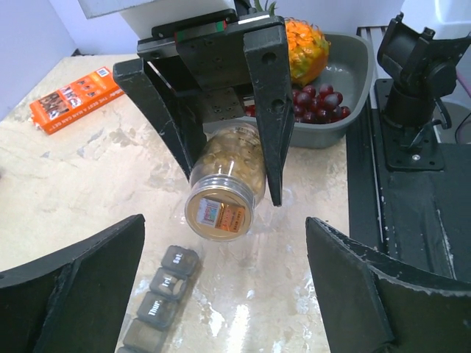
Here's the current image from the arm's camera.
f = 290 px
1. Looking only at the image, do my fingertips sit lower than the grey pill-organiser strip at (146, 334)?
no
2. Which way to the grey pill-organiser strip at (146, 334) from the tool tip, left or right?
left
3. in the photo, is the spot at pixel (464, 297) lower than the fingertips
yes
